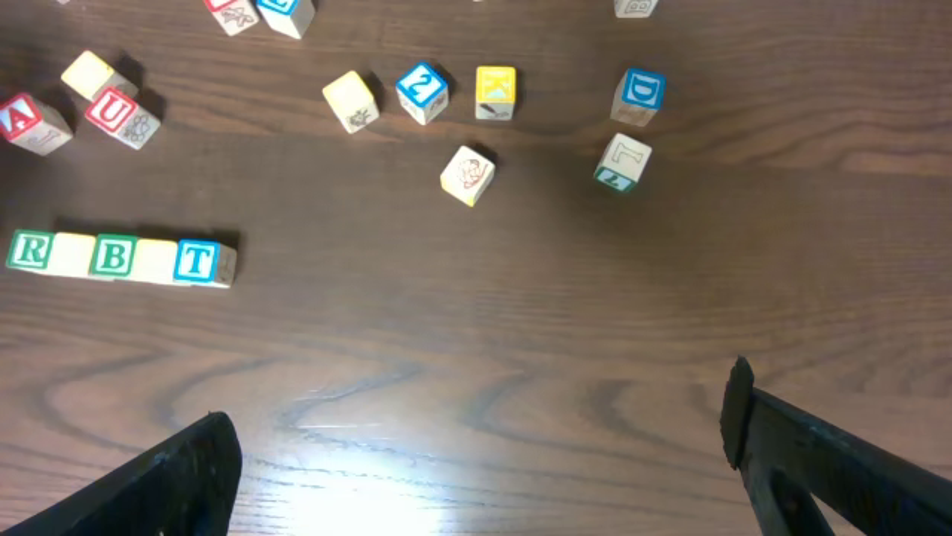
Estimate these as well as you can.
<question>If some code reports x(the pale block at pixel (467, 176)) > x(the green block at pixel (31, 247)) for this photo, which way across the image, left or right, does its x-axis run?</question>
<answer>right</answer>
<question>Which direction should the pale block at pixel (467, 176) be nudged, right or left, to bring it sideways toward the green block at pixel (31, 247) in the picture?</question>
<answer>left</answer>
